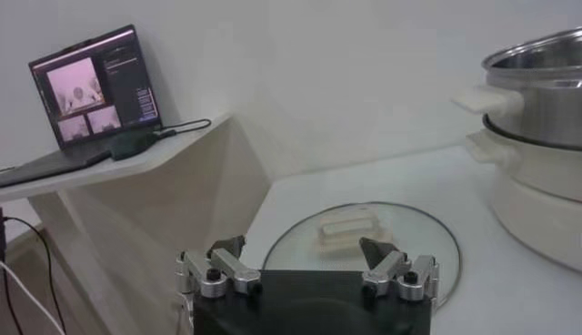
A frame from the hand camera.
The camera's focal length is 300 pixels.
Seen from the camera, the steamer at 536,91 lies at a depth of 276 mm.
In this photo, of the cover at 418,235 and the spot at pixel 24,16, the one closer to the camera is the cover at 418,235.
Between the spot at pixel 393,204 and the spot at pixel 198,219, the object deeper in the scene is the spot at pixel 198,219.
The spot at pixel 556,119 sits 269 mm from the camera.
The spot at pixel 143,299 sits 1123 mm from the camera.
The estimated depth of the spot at pixel 8,132 from the camera is 941 mm.
Relative to the camera, the spot at pixel 30,211 sits at a depth of 1040 mm.
